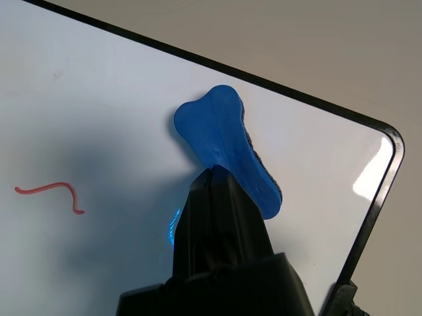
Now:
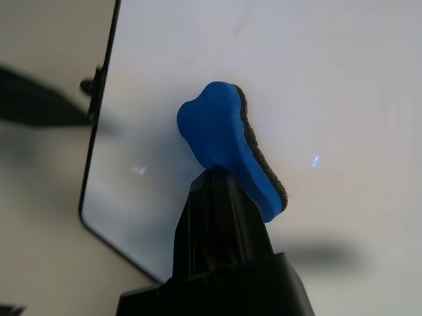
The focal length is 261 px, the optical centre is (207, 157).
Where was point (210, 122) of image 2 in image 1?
moved
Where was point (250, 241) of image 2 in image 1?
on the gripper
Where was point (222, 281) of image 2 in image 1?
on the gripper
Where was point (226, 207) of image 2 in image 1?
on the gripper
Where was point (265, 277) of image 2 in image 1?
on the gripper
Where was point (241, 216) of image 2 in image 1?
on the gripper
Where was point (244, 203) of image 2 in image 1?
on the gripper
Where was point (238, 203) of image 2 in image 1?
on the gripper
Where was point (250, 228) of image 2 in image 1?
on the gripper
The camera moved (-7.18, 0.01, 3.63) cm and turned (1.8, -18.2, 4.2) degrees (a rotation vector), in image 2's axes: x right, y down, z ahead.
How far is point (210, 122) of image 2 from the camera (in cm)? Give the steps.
In image 1: it moved, so can't triangulate
Depth ≈ 13.1 cm
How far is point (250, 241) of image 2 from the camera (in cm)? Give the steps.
In image 1: it moves with the camera, so can't triangulate
Depth ≈ 8.2 cm
